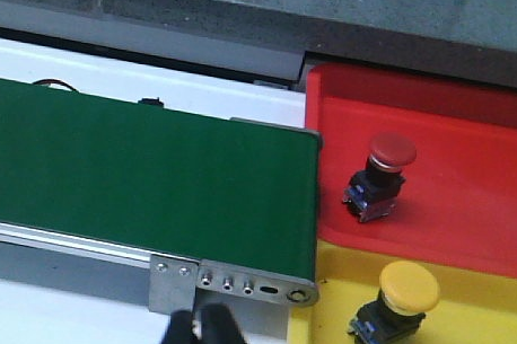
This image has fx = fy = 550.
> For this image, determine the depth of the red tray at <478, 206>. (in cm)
51.6 cm.
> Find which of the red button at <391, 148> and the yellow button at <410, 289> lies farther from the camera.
The red button.
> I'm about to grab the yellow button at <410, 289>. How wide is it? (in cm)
3.6 cm.
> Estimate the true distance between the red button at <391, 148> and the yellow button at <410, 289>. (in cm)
13.6 cm.
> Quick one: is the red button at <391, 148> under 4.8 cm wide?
Yes.
